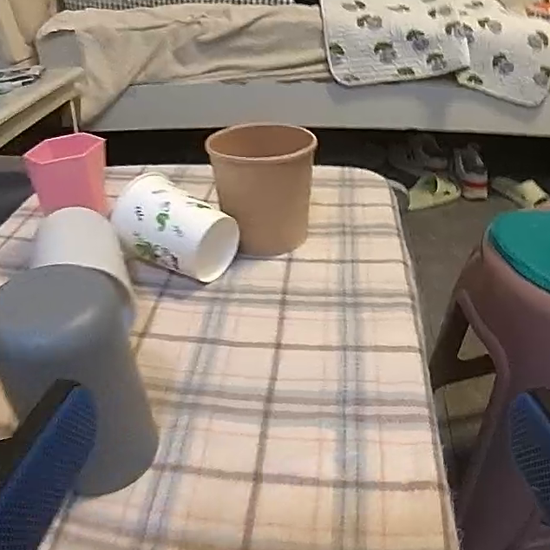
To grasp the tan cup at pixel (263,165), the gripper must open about 7.2 cm.
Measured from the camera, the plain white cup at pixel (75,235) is 32.9 cm away.
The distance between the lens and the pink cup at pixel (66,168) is 38.5 cm.
